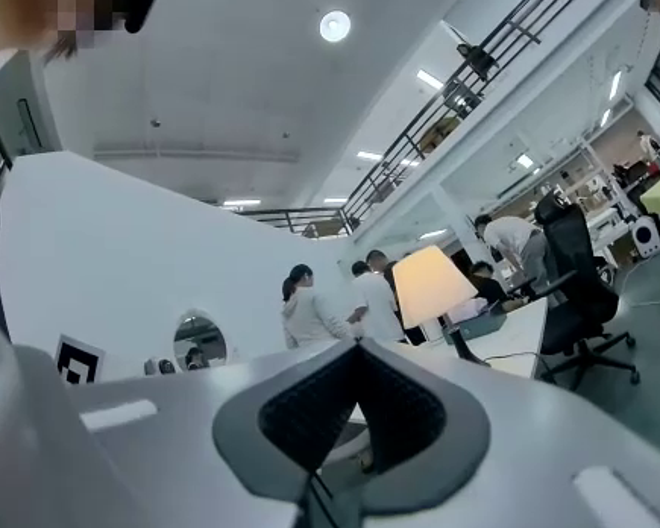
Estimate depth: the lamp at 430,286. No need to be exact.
51 centimeters.
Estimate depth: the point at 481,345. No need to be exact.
68 centimeters.
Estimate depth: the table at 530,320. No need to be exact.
59 centimeters.
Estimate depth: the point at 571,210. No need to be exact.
83 centimeters.
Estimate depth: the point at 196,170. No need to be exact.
565 centimeters.
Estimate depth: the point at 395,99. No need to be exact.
474 centimeters.
